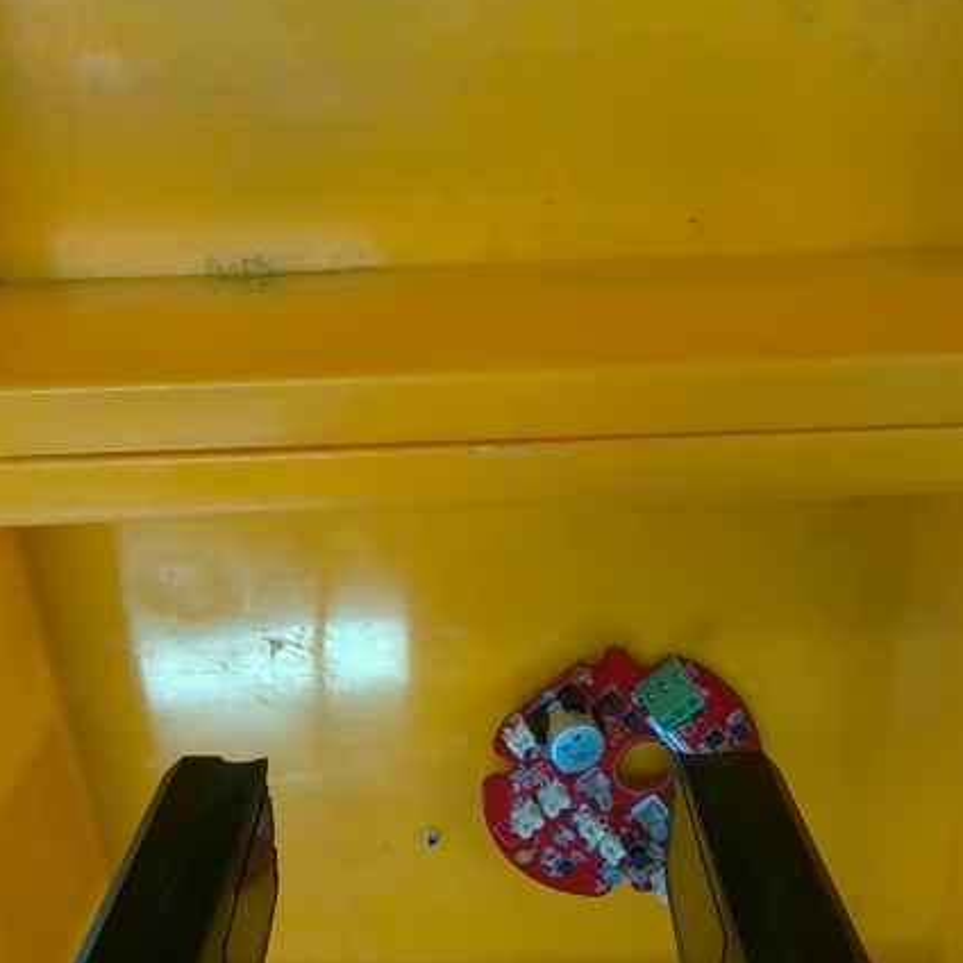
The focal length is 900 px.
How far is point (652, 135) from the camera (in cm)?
22.3
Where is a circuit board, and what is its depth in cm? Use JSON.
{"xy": [566, 798], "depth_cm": 27.7}
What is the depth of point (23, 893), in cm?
26.2
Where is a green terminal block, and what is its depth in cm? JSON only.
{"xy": [673, 696], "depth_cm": 27.0}
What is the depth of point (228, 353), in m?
0.192
